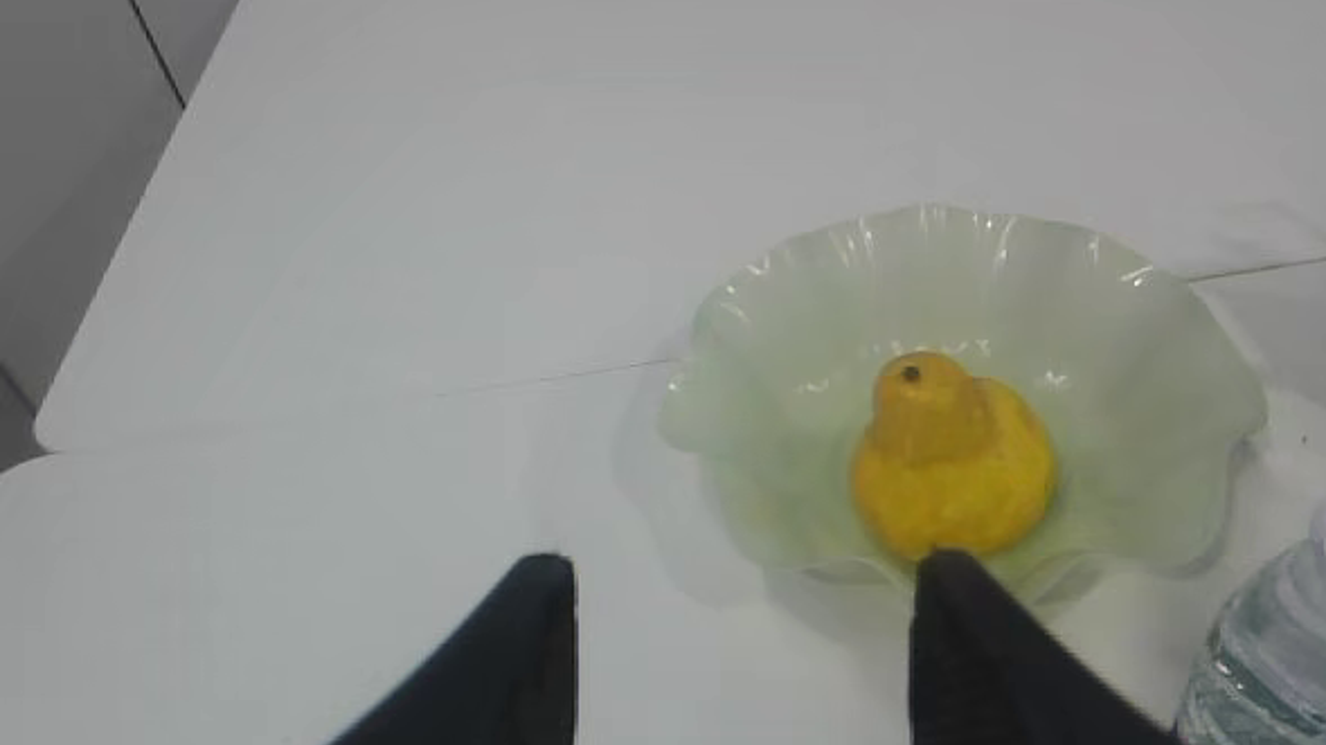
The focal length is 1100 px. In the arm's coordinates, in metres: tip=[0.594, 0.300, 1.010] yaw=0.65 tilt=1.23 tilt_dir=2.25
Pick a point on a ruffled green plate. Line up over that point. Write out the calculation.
Ruffled green plate: pixel (777, 320)
Going straight down, the gripper lands: below the image
Error right in the image ≈ 0.006 m
Error up in the image ≈ 0.301 m
Image right, in the arm's axes = (cos(yaw), sin(yaw)) = (cos(0.65), sin(0.65)) = (0.796, 0.605)
Image up, in the arm's axes = (-sin(yaw), cos(yaw)) = (-0.605, 0.796)
Move = error right · image right + error up · image up = 0.006 · (0.796, 0.605) + 0.301 · (-0.605, 0.796) = (-0.177, 0.243) m
Target = tip + move = (0.594, 0.300) + (-0.177, 0.243) = (0.417, 0.543) m
Distance to move = √((-0.177)² + 0.243²) = 0.301 m
Already lined up (within 0.02 m)? 0.301 ≥ 0.02, so no
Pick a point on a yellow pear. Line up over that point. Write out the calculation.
Yellow pear: pixel (951, 467)
Going straight down, the gripper lands: below the image
Error right in the image ≈ 0.064 m
Error up in the image ≈ 0.191 m
Image right, in the arm's axes = (cos(yaw), sin(yaw)) = (cos(0.65), sin(0.65)) = (0.796, 0.605)
Image up, in the arm's axes = (-sin(yaw), cos(yaw)) = (-0.605, 0.796)
Move = error right · image right + error up · image up = 0.064 · (0.796, 0.605) + 0.191 · (-0.605, 0.796) = (-0.065, 0.191) m
Target = tip + move = (0.594, 0.300) + (-0.065, 0.191) = (0.529, 0.491) m
Distance to move = √((-0.065)² + 0.191²) = 0.202 m
Already lined up (within 0.02 m)? 0.202 ≥ 0.02, so no
